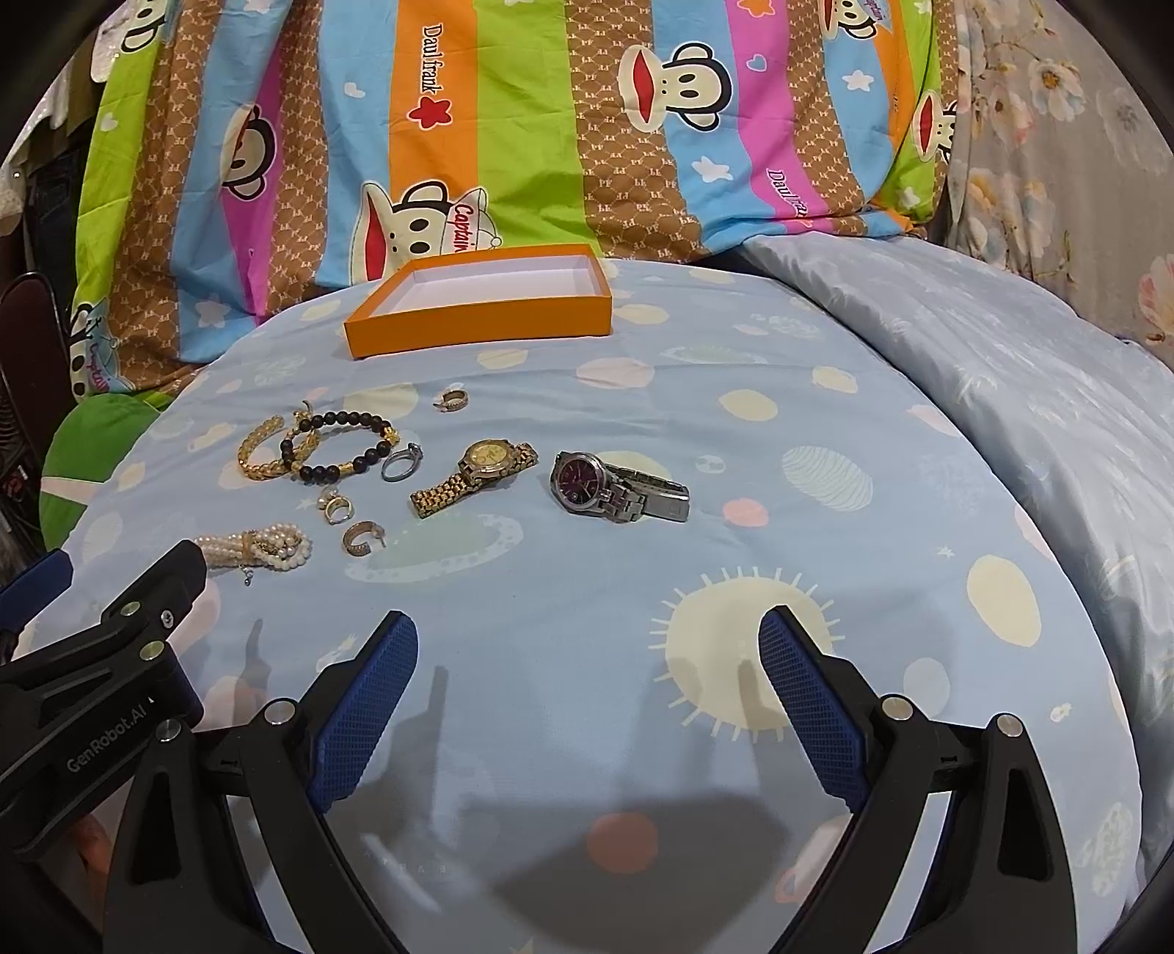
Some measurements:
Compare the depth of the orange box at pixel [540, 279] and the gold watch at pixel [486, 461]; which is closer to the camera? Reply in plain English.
The orange box at pixel [540, 279] and the gold watch at pixel [486, 461] differ in depth, and the closer of them is the gold watch.

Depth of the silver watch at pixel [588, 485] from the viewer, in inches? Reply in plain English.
The z-distance from the camera to the silver watch at pixel [588, 485] is 7.4 in.

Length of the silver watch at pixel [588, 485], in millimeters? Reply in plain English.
The estimate for the length of the silver watch at pixel [588, 485] is 59 mm.

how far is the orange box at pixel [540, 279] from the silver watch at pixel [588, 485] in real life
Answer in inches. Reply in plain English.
The real-world distance between the silver watch at pixel [588, 485] and the orange box at pixel [540, 279] is approximately 13.5 in.

